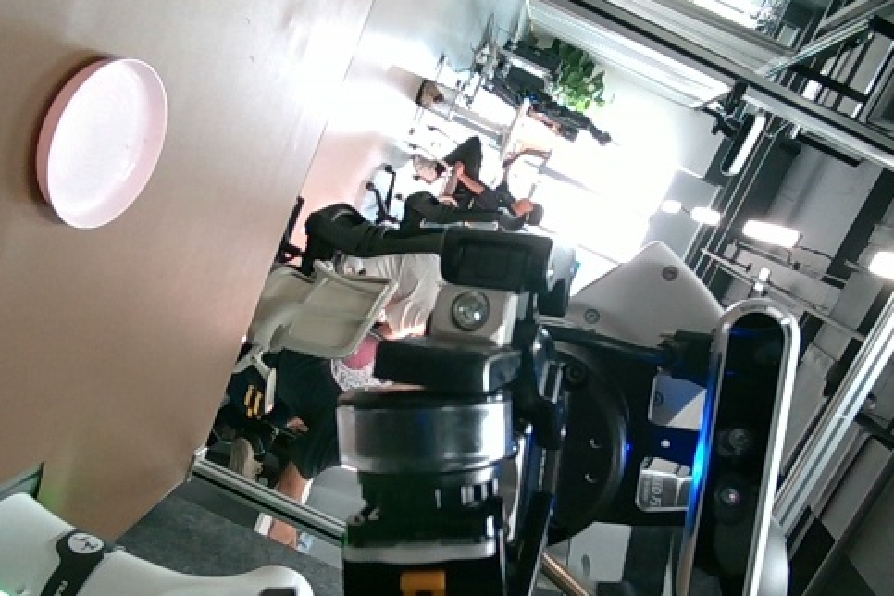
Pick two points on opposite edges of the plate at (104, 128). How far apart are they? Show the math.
Real size ≈ 18.3 cm
Edge pixels: (73, 224), (128, 59)
Size in the image = √((128 - 73)² + (224 - 59)²) = 174 px
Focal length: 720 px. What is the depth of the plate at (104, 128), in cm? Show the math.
Distance = focal length × real size / size in the image = 720 × 18.3 / 174 = 75.7 cm
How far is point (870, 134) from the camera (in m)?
1.313
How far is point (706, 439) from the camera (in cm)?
22.8
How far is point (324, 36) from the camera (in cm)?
123.3
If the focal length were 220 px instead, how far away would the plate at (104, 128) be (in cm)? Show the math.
Distance = focal length × real size / size in the image = 220 × 18.3 / 174 = 23.1 cm
